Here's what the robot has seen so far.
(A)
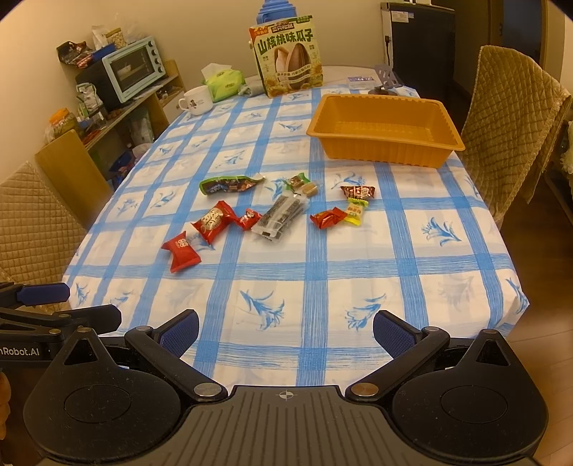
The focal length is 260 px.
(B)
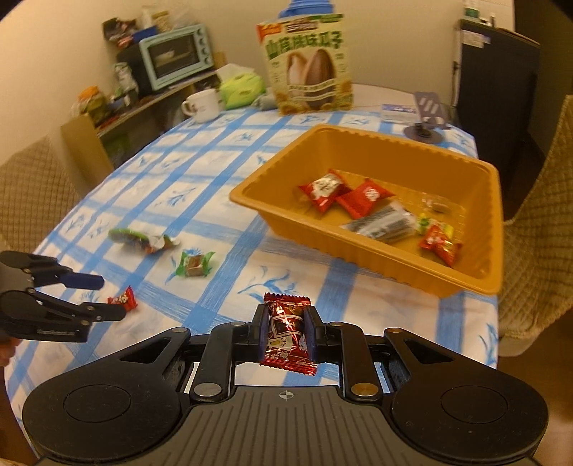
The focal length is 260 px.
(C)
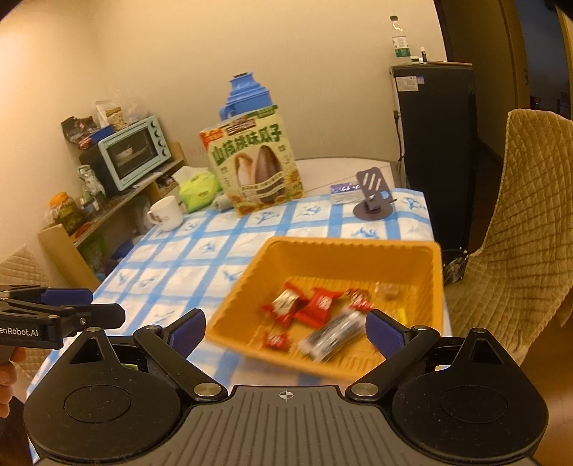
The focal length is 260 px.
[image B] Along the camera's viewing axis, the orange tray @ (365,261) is 25.5 centimeters out.
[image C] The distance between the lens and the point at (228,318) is 34.5 centimeters.
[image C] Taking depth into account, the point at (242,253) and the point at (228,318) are 23.2 centimeters apart.
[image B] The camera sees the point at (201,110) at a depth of 65.1 centimeters.
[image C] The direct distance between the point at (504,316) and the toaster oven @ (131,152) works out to 178.7 centimeters.
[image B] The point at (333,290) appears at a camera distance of 25.8 centimeters.
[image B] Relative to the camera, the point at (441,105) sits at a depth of 40.6 centimeters.
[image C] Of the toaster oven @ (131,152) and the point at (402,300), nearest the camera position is the point at (402,300).
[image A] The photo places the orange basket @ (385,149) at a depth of 41.7 centimeters.
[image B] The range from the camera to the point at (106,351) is 23.7 centimeters.
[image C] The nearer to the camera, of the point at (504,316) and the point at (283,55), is the point at (504,316).
